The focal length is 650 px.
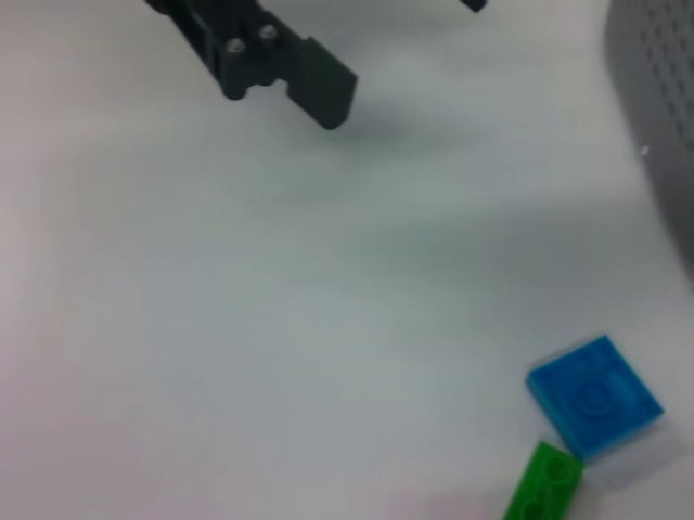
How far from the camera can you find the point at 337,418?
0.23 metres

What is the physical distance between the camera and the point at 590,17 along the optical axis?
1.094ft

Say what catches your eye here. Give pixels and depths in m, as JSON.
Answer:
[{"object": "counter", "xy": [272, 326], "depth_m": 0.253}]

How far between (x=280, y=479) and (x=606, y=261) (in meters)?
0.15

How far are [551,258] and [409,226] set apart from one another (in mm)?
58

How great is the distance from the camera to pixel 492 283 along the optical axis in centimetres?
25.7

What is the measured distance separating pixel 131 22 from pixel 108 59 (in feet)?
0.10

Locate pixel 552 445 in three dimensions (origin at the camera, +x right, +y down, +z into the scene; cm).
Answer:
(6.7, 6.2, 22.4)

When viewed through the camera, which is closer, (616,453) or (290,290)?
(616,453)

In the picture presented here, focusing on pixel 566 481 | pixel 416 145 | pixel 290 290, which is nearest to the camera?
pixel 566 481

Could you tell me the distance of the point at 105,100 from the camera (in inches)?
12.79

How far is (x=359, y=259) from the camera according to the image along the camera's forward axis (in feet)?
0.88

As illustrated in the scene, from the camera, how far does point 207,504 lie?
0.720 feet

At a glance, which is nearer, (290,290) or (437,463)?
(437,463)

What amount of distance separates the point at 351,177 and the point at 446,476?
5.25 inches

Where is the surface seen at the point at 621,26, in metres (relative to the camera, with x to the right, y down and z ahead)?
(0.114, -0.100, 0.282)

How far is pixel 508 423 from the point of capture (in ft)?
0.75

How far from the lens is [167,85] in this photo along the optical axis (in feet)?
1.08
